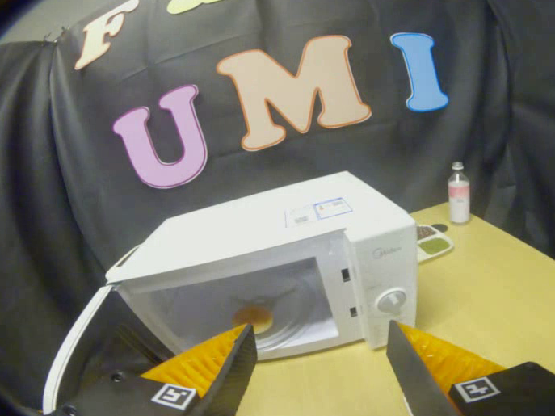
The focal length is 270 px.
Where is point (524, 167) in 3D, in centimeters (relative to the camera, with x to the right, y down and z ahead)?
(86.9, -18.8, 58.1)

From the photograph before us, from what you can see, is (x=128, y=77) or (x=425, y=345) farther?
(x=128, y=77)

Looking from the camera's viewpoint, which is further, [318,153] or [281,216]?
[318,153]

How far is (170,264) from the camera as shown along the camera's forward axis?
0.308 metres

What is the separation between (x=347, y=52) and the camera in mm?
558

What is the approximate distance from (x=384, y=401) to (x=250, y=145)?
27.21 inches

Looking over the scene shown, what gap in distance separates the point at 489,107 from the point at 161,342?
1.144 metres

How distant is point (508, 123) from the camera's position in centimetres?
58.0

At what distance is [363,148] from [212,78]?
0.475 m

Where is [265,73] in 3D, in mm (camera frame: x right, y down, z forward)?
(-46, -399, 588)

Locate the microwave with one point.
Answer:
(283, 263)

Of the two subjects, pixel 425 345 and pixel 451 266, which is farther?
pixel 451 266

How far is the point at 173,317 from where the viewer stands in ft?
1.324

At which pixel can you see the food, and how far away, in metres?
(253, 317), 0.424 metres

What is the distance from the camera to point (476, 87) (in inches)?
21.70

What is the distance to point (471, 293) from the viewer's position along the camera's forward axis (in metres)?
0.358

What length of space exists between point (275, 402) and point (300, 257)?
27.6 cm

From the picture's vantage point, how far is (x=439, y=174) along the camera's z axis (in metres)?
0.680

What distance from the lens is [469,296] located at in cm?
35.5
